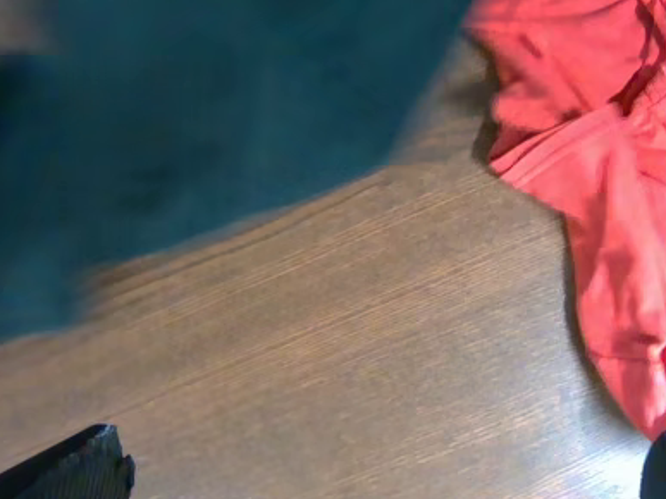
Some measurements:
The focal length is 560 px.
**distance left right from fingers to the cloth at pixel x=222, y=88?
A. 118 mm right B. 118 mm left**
B

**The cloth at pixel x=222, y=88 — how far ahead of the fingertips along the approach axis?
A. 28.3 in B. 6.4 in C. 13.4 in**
C

